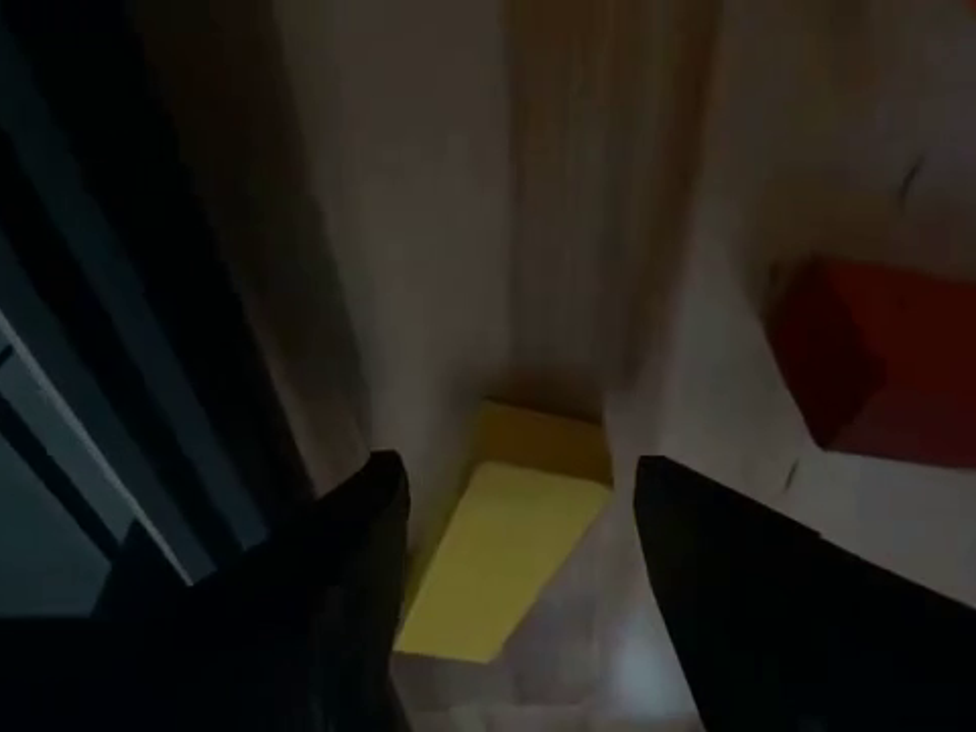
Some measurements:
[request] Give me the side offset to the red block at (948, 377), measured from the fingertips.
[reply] 4.7 cm to the right.
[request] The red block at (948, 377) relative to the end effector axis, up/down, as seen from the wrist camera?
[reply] 2.8 cm up.
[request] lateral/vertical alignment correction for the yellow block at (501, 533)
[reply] 0.5 cm to the left / 1.1 cm down.
